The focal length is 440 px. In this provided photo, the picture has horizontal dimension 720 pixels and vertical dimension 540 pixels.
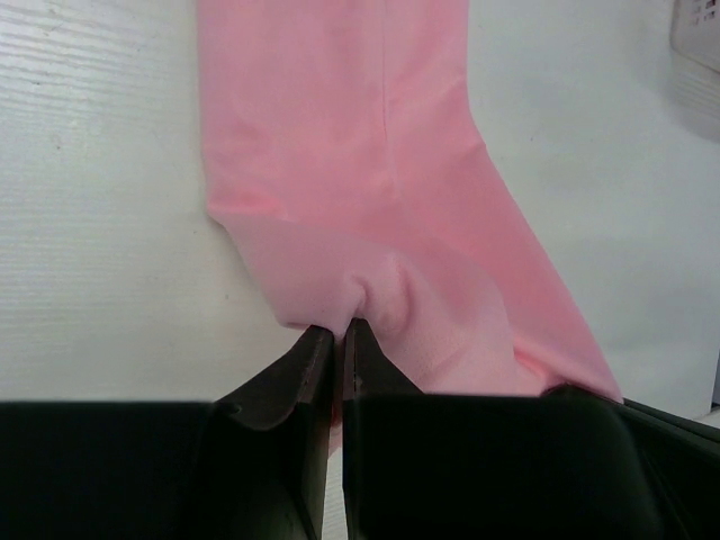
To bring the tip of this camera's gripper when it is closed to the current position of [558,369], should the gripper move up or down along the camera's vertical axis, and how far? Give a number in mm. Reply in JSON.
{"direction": "down", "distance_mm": 21}

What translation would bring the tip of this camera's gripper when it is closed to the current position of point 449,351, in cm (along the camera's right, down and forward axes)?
(3.8, 0.9, 0.4)

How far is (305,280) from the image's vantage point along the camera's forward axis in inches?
5.54

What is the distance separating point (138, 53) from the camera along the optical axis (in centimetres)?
19.9

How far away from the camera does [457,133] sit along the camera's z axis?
28.7 cm

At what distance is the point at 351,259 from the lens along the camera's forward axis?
0.145 meters

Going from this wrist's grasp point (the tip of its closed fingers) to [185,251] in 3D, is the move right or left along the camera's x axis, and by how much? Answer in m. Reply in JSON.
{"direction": "left", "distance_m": 0.080}

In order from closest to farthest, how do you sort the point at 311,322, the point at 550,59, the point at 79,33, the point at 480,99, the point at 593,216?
the point at 311,322 < the point at 79,33 < the point at 480,99 < the point at 550,59 < the point at 593,216

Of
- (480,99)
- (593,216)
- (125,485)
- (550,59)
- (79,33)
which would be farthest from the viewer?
(593,216)

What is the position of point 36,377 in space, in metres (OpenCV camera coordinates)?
(-0.144, 0.045, 0.196)

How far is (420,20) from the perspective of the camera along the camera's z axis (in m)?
0.268

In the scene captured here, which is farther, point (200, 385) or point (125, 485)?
point (200, 385)

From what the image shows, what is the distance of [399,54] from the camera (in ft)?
0.862

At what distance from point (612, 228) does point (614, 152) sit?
0.225 feet

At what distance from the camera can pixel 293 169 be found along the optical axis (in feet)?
0.777

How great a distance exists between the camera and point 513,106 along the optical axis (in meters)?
0.320

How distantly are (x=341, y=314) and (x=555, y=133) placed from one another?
0.296m

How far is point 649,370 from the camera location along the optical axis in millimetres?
468

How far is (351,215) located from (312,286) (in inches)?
4.77

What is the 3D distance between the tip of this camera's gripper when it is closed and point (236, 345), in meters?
0.110

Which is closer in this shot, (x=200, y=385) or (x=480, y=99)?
(x=200, y=385)

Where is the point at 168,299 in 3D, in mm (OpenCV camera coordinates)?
(-94, 11, 220)

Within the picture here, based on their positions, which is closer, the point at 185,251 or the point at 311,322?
the point at 311,322

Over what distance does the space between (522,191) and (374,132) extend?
0.142 m

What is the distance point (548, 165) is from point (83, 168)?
0.317m

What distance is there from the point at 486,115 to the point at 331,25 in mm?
128

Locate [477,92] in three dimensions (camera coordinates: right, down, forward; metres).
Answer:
(0.084, -0.127, 0.302)
